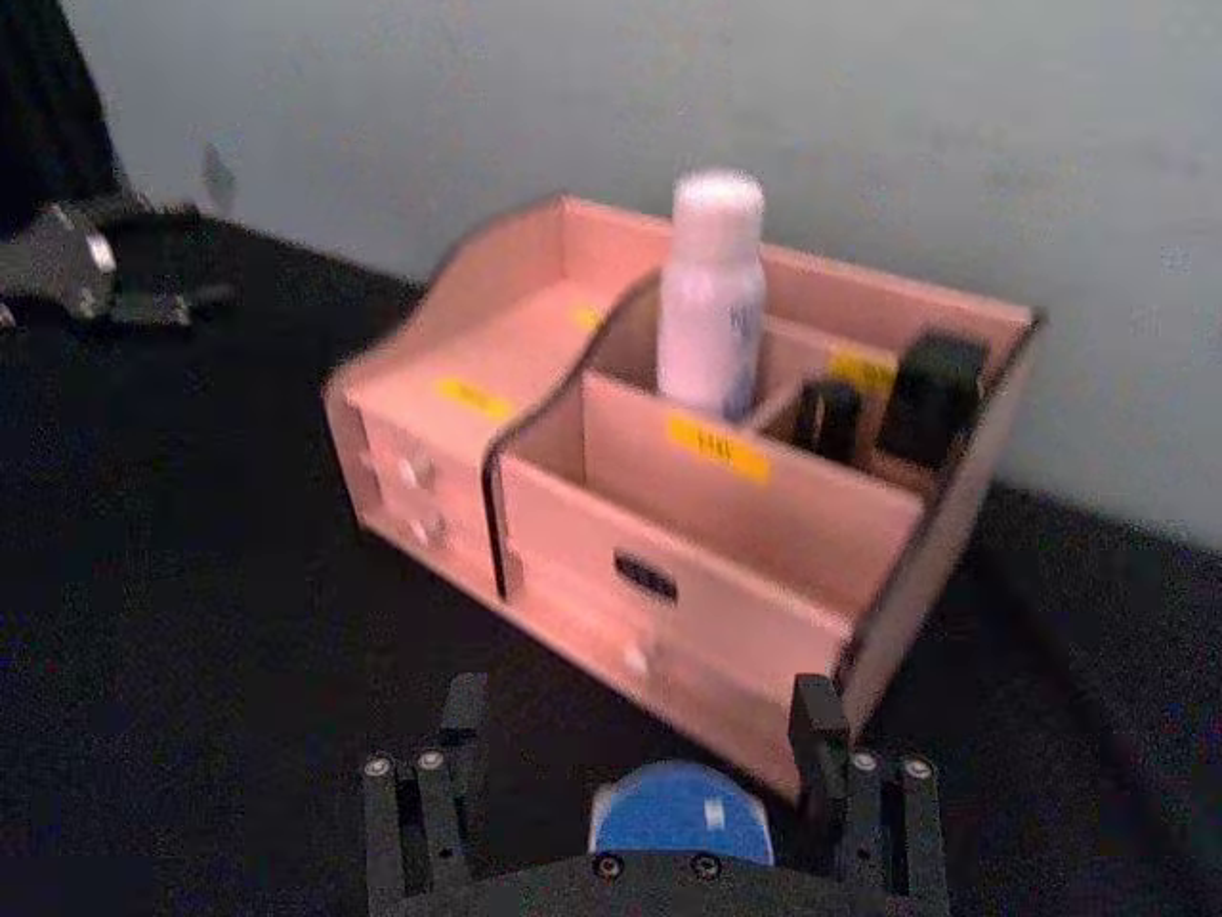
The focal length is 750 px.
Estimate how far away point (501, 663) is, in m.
0.346
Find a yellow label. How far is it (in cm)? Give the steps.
Pixel: (690, 434)
Opposite edges: (667, 423), (769, 471)
Apparent size = √((769 - 667)² + (471 - 423)²) = 113 px
True size ≈ 4.9 cm
Depth = focal length × true size / apparent size = 750 × 4.9 / 113 = 32.5 cm
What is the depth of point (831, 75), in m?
0.404
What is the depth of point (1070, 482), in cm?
44.2
